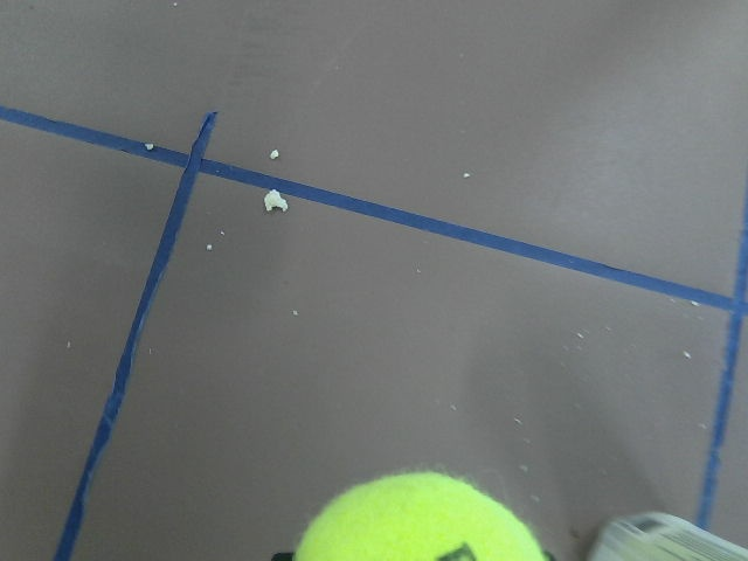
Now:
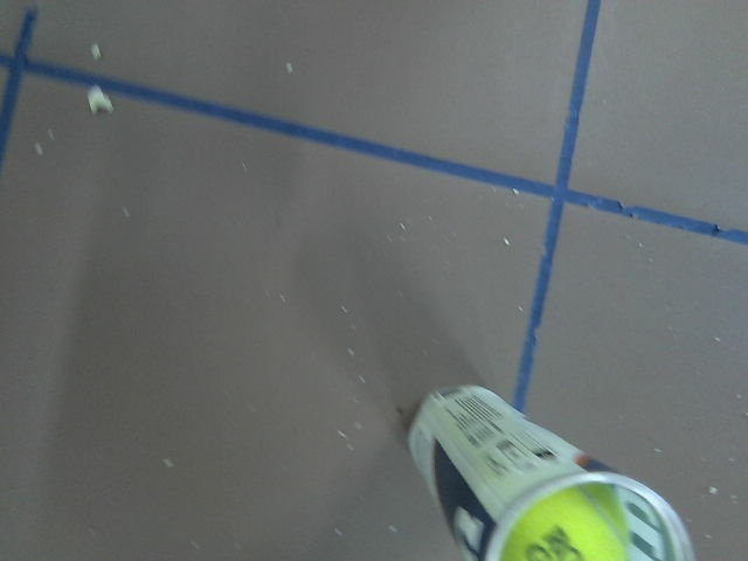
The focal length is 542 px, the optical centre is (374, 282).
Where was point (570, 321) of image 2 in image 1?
out of view
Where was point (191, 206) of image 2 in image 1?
[363, 309]
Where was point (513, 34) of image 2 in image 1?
[685, 144]
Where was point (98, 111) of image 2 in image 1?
[273, 209]
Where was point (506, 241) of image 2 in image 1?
[686, 354]
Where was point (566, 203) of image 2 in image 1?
[744, 317]
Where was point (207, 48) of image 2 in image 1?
[384, 151]
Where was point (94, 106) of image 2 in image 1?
[268, 205]
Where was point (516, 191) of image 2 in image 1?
[694, 302]
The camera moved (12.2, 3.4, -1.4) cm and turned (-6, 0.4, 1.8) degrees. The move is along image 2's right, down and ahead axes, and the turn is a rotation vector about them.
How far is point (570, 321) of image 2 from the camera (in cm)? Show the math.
In image 1: out of view, so can't triangulate
Depth: about 40.9 cm
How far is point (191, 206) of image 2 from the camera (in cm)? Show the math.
In image 1: (363, 309)
Lens distortion: small
Without the rotation = (363, 309) rotated by (6, -0.4, -1.8) degrees = (359, 253)
Shift in x = 359 - 191 = 168 px
Pixels from centre = 359 - 374 = -15 px
Depth = (focal length * move right - pixels from centre * move ahead) / shift = (542 * 12.2 - (-15) * (-1.4)) / 168 = (6612.4 - 21) / 168 = 6591.4 / 168 = 39.2 cm
